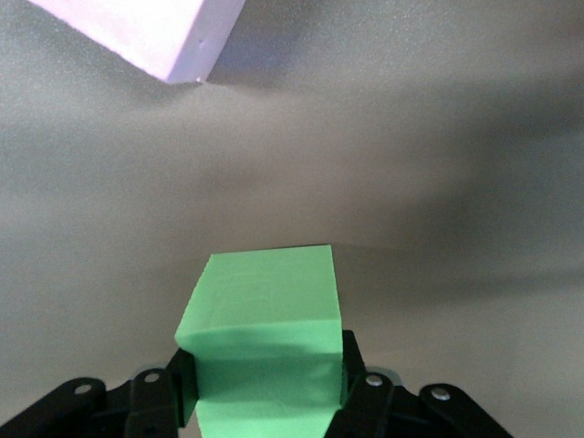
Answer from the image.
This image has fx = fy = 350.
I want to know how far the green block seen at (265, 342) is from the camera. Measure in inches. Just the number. 4.9
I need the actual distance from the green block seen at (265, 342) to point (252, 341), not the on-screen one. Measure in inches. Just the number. 0.2
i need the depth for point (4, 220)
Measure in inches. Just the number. 6.4
